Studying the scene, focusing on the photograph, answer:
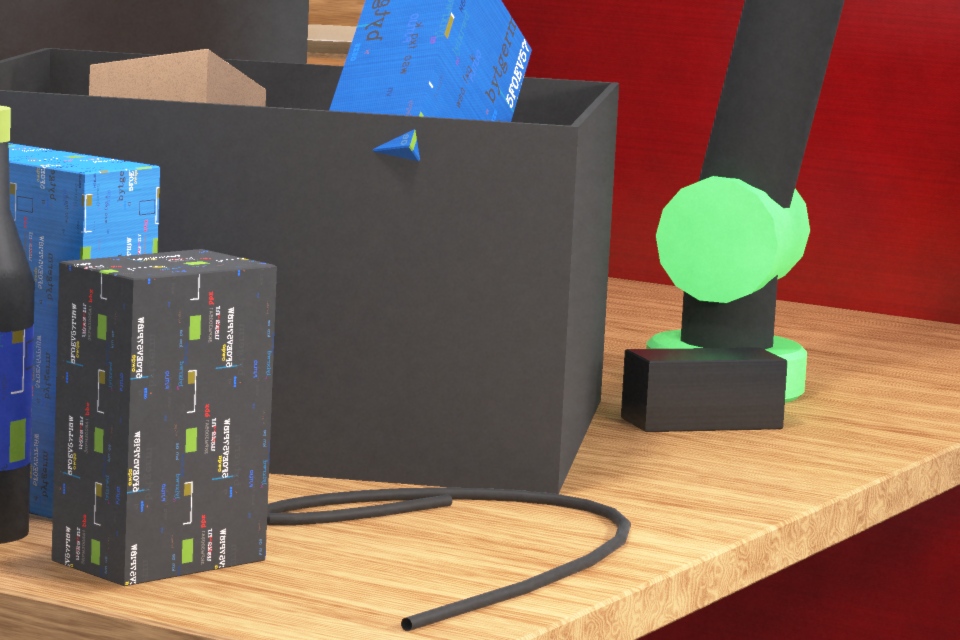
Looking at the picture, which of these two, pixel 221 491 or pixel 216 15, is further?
pixel 216 15

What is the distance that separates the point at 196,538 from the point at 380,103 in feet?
1.119

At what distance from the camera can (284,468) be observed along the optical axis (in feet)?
5.917

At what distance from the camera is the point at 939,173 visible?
8.073 ft

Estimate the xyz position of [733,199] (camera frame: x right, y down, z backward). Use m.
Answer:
(0.174, -0.083, -2.064)

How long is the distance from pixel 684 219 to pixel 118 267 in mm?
631

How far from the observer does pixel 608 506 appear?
5.690 feet

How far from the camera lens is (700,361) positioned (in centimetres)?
198.2

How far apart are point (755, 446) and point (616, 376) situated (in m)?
0.234

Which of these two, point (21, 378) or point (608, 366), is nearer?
point (21, 378)

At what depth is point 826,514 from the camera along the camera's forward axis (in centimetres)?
180.3

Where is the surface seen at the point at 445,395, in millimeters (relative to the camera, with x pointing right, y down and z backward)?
(-20, 45, -1784)

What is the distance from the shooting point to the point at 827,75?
249.9 centimetres

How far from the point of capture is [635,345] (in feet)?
7.537

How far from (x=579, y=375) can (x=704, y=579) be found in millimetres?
256

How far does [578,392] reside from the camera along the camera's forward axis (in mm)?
1883

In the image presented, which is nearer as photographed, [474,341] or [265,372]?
[265,372]

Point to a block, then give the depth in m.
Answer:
(703, 389), 1.986 m
